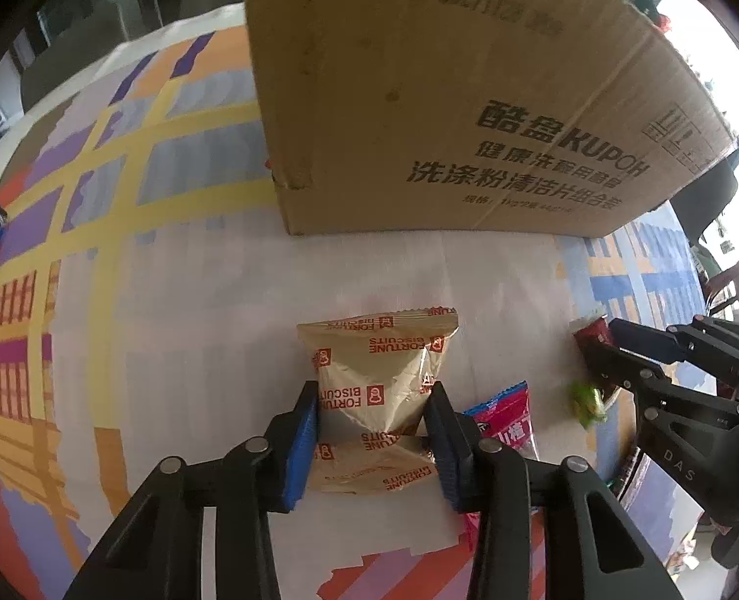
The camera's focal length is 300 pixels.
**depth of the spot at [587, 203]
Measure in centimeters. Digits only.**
12.7

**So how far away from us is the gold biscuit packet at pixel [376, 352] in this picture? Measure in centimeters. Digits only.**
10.5

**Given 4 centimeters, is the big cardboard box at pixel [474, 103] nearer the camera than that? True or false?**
False.

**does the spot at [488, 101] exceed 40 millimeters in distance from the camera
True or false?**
True.

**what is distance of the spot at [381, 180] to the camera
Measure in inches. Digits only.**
4.3

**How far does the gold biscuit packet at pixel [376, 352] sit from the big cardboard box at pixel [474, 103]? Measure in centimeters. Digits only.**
8.9

